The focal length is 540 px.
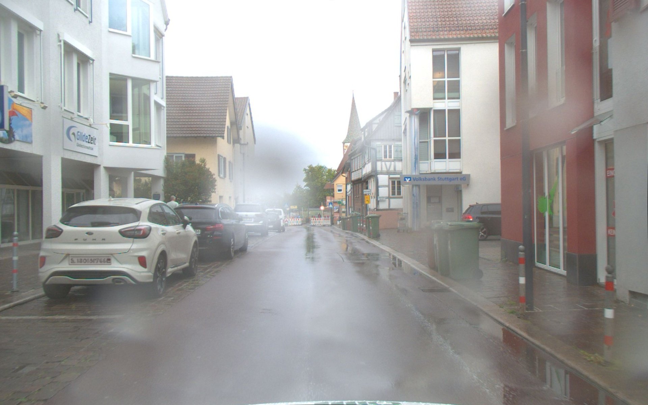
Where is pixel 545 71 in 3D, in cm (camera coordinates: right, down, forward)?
(435, -246, 1096)

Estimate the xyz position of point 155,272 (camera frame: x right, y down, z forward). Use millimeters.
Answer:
(-2656, 1061, 8317)

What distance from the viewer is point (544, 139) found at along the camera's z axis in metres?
11.0

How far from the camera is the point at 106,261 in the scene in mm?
8058

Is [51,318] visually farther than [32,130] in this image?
No

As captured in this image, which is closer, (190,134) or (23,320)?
(23,320)

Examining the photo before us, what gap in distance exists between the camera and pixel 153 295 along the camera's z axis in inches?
319

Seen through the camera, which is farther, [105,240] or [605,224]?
[605,224]

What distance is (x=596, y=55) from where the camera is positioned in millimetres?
9418

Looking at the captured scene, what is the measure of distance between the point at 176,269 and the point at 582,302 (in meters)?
6.64

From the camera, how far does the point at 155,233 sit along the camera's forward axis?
8524 mm

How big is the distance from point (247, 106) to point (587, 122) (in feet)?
155

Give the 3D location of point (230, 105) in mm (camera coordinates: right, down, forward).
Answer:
(-8192, -7409, 45072)

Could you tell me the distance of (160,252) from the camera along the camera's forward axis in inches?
335

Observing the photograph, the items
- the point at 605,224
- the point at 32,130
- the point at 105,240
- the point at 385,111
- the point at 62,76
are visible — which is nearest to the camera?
the point at 105,240

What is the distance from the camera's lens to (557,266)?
10945mm

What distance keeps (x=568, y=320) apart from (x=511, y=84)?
8029 mm

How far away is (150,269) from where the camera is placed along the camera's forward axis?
322 inches

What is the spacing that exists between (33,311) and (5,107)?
286 inches

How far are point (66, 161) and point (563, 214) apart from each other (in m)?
16.4

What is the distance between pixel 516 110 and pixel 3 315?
446 inches

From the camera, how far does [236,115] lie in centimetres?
4569

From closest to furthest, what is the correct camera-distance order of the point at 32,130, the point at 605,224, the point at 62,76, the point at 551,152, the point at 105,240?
the point at 105,240
the point at 605,224
the point at 551,152
the point at 32,130
the point at 62,76
